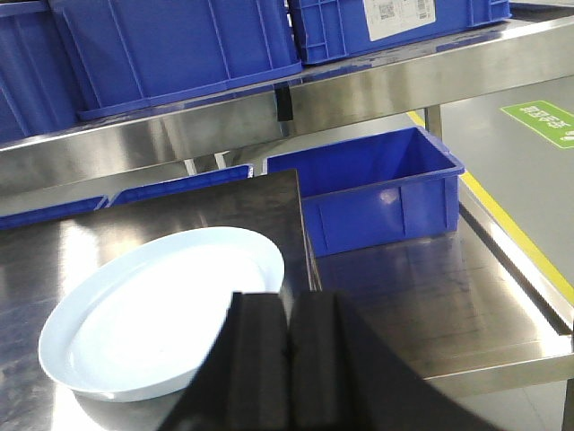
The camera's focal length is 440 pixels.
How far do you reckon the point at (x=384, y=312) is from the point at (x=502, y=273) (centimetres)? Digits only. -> 26.1
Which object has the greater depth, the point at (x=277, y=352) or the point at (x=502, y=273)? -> point at (x=502, y=273)
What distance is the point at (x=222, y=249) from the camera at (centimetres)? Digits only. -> 40.7
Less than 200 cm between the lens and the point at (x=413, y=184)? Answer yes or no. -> Yes.
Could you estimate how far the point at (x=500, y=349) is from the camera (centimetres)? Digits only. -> 73.5
